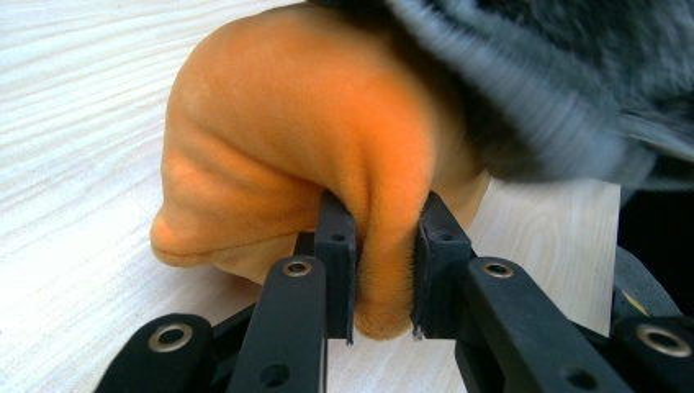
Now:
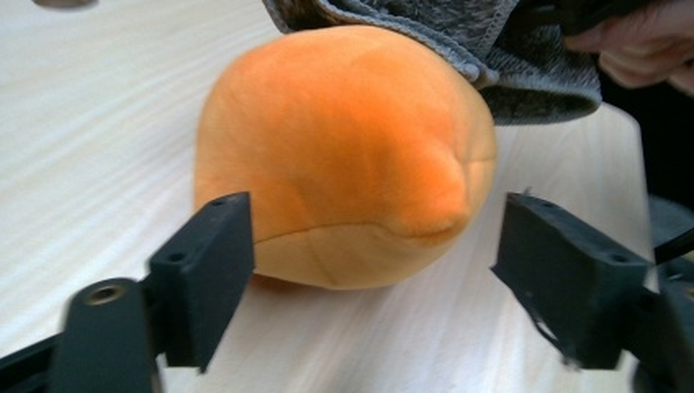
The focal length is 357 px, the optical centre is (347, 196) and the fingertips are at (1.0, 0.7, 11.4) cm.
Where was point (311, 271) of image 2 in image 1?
[261, 268]
